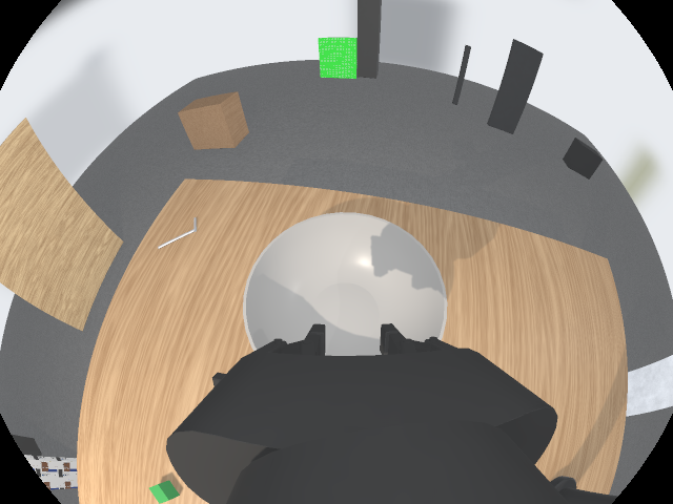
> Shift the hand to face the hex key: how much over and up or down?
10.2 inches left, 3.2 inches up
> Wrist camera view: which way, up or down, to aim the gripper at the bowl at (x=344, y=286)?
up
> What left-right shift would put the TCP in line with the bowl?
0.1 inches left
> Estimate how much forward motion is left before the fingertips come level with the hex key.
6.7 inches
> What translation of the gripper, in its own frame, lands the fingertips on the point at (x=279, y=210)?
3.9 inches left, 4.6 inches up, 7.6 inches forward
